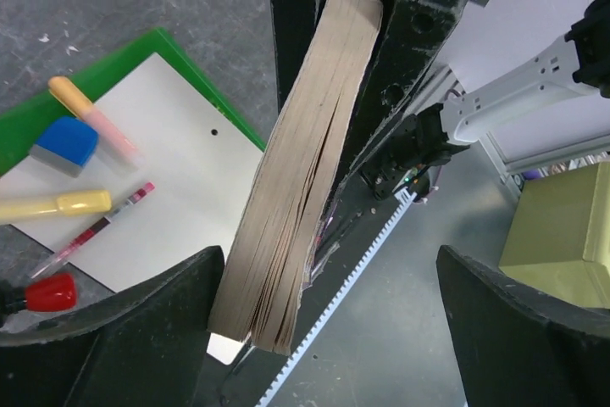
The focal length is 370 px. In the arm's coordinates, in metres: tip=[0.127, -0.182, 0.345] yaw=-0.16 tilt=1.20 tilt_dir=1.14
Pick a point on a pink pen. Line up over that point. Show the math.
Pink pen: at (66, 92)
Where the gripper would land: (169, 277)
Error right in the picture ≈ -0.122 m
Error up in the picture ≈ 0.182 m
Picture right, in the arm's axes = (cos(yaw), sin(yaw)) = (cos(-0.16), sin(-0.16)) = (0.987, -0.159)
Picture up, in the arm's axes = (-sin(yaw), cos(yaw)) = (0.159, 0.987)
Move = error right × picture right + error up × picture up = -0.122 × (0.987, -0.159) + 0.182 × (0.159, 0.987) = (-0.091, 0.199) m
New position = tip + move = (0.127, -0.182) + (-0.091, 0.199) = (0.036, 0.017) m
Length of the move = √((-0.091)² + 0.199²) = 0.219 m
Lined up before moving (within 0.02 m)? 0.219 ≥ 0.02, so no
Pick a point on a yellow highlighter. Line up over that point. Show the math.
Yellow highlighter: at (1, 212)
Where the gripper would land: (169, 277)
Error right in the picture ≈ -0.154 m
Error up in the picture ≈ 0.057 m
Picture right, in the arm's axes = (cos(yaw), sin(yaw)) = (cos(-0.16), sin(-0.16)) = (0.987, -0.159)
Picture up, in the arm's axes = (-sin(yaw), cos(yaw)) = (0.159, 0.987)
Move = error right × picture right + error up × picture up = -0.154 × (0.987, -0.159) + 0.057 × (0.159, 0.987) = (-0.143, 0.081) m
New position = tip + move = (0.127, -0.182) + (-0.143, 0.081) = (-0.016, -0.101) m
Length of the move = √((-0.143)² + 0.081²) = 0.164 m
Lined up before moving (within 0.02 m)? 0.164 ≥ 0.02, so no
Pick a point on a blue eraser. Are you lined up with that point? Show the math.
Blue eraser: at (63, 147)
Where the gripper would land: (169, 277)
Error right in the picture ≈ -0.115 m
Error up in the picture ≈ 0.124 m
Picture right, in the arm's axes = (cos(yaw), sin(yaw)) = (cos(-0.16), sin(-0.16)) = (0.987, -0.159)
Picture up, in the arm's axes = (-sin(yaw), cos(yaw)) = (0.159, 0.987)
Move = error right × picture right + error up × picture up = -0.115 × (0.987, -0.159) + 0.124 × (0.159, 0.987) = (-0.094, 0.141) m
New position = tip + move = (0.127, -0.182) + (-0.094, 0.141) = (0.033, -0.041) m
Length of the move = √((-0.094)² + 0.141²) = 0.169 m
Lined up (within 0.02 m)? 0.169 ≥ 0.02, so no
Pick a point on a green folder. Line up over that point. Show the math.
Green folder: at (3, 139)
Where the gripper would land: (169, 277)
Error right in the picture ≈ -0.166 m
Error up in the picture ≈ 0.132 m
Picture right, in the arm's axes = (cos(yaw), sin(yaw)) = (cos(-0.16), sin(-0.16)) = (0.987, -0.159)
Picture up, in the arm's axes = (-sin(yaw), cos(yaw)) = (0.159, 0.987)
Move = error right × picture right + error up × picture up = -0.166 × (0.987, -0.159) + 0.132 × (0.159, 0.987) = (-0.143, 0.157) m
New position = tip + move = (0.127, -0.182) + (-0.143, 0.157) = (-0.016, -0.025) m
Length of the move = √((-0.143)² + 0.157²) = 0.212 m
Lined up before moving (within 0.02 m)? 0.212 ≥ 0.02, so no
